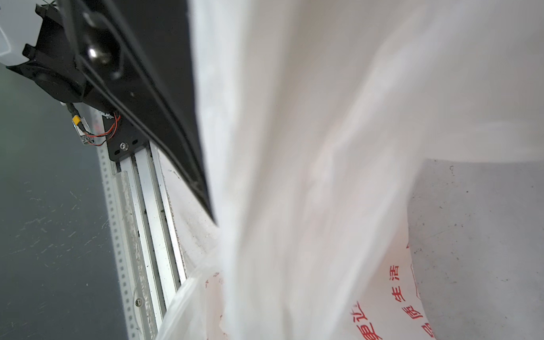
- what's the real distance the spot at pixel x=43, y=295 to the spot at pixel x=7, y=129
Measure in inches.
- roughly 12.9 inches
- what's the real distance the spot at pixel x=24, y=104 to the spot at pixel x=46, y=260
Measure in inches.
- roughly 11.9 inches
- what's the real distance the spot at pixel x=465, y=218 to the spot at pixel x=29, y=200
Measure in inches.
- roughly 25.7 inches
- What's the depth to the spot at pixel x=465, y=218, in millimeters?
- roughly 269 millimeters
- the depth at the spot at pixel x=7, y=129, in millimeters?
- roughly 529 millimeters
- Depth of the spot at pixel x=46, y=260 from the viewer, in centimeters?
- roughly 42.4 centimeters
